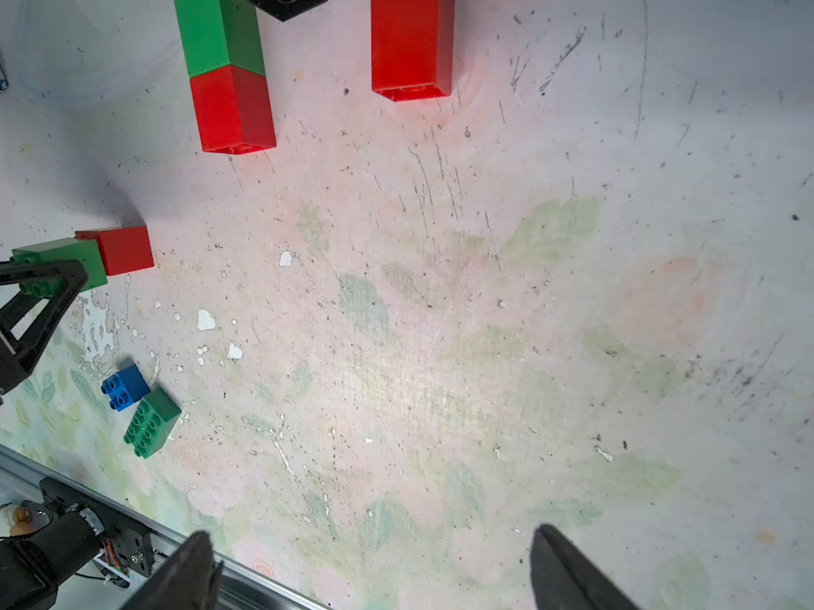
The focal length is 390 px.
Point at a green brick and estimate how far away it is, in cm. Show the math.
Pixel: (216, 14)
Opposite edges: (181, 34), (256, 22)
Span in the image = sqrt((256 - 181)**2 + (34 - 22)**2) = 76 px
Physical span ~ 4.4 cm
Depth = focal length * physical span / span in the image = 390 * 4.4 / 76 = 22.6 cm
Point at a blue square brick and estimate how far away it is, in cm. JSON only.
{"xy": [127, 387], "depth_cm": 37.2}
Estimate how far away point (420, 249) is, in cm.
23.7
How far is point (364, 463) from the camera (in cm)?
30.2
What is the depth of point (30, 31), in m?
0.32
